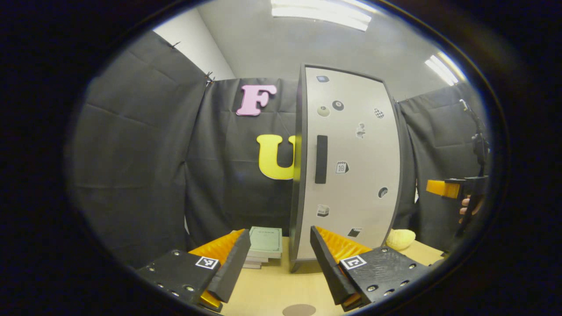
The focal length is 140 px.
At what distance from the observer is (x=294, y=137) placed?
921mm

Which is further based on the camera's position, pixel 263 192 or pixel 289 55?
pixel 289 55

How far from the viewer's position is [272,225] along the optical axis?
2.791 feet

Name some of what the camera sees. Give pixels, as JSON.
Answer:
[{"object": "light wooden table", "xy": [272, 289]}]

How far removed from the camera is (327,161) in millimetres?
408

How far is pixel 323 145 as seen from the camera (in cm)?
41.1

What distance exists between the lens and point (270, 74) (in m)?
2.518

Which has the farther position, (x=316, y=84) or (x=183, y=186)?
(x=183, y=186)

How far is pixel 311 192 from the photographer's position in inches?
15.99

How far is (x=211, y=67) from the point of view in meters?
1.525

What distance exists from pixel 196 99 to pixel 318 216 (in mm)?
1231

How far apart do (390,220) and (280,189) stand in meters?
0.662

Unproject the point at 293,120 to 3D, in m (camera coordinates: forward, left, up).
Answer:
(0.968, -0.098, 0.331)

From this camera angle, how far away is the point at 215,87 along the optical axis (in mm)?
1010

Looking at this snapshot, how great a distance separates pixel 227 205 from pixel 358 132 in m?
0.872

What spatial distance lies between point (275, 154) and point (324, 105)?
0.532 metres

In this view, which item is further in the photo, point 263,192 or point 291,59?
point 291,59

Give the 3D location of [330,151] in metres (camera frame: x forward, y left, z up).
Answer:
(0.412, -0.156, 0.032)
